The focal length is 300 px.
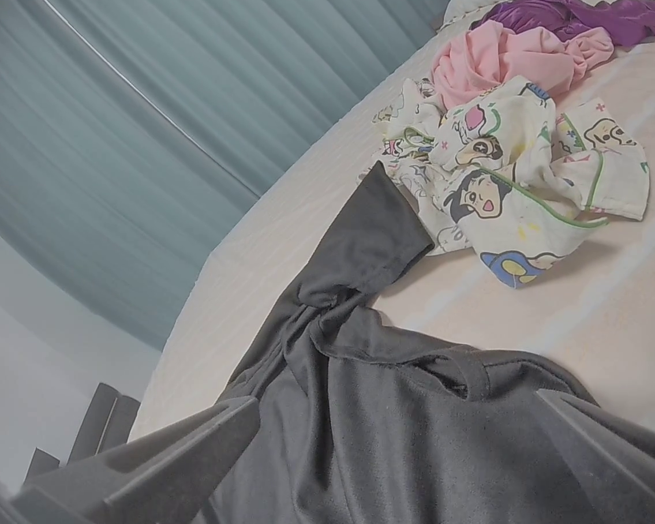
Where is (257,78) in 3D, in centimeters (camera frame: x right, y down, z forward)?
(-38.5, -90.9, 137.0)

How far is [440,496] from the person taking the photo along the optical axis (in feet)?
0.41

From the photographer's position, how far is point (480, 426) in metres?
0.13

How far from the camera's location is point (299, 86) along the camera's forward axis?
4.584ft

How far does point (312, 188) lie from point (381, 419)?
0.61 m

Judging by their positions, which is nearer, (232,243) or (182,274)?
(232,243)

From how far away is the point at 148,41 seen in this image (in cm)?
121.9

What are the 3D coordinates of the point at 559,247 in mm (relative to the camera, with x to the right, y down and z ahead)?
(115, -7, 121)

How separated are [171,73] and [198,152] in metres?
0.44

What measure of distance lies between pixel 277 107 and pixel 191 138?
494 millimetres

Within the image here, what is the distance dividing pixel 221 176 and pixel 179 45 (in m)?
0.73

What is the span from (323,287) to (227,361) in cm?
27.8

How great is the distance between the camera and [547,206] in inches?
4.82

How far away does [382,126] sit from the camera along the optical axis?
0.35 m

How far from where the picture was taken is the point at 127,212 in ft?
5.60

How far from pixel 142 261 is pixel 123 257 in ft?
0.45

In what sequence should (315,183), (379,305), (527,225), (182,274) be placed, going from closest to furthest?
1. (527,225)
2. (379,305)
3. (315,183)
4. (182,274)

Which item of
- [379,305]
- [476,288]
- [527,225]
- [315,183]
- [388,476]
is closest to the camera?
[527,225]

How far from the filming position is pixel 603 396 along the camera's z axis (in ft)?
0.31

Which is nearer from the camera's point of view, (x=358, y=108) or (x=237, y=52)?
(x=358, y=108)

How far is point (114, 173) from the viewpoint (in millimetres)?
1575

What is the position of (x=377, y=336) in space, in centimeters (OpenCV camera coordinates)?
(3.8, 6.0, 23.2)
